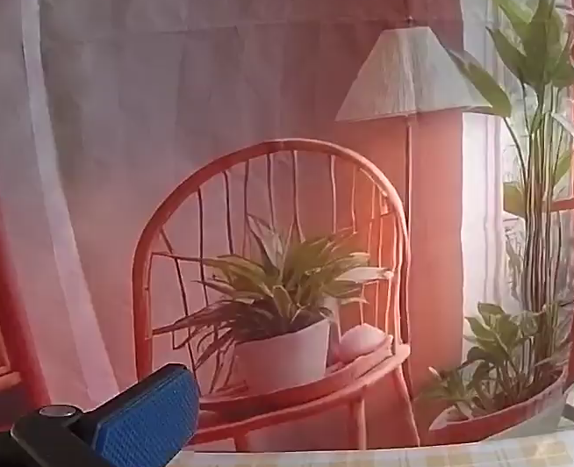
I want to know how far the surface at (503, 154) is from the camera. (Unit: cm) About 99.3 cm.
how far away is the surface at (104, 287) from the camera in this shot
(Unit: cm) About 73.7 cm.
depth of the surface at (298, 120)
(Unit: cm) About 80.2 cm.
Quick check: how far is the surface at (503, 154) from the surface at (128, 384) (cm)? About 65.6 cm.
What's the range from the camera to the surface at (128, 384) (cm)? About 77.7 cm.
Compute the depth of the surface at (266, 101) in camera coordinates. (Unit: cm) About 77.4 cm.
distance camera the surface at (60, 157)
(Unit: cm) About 67.7 cm.
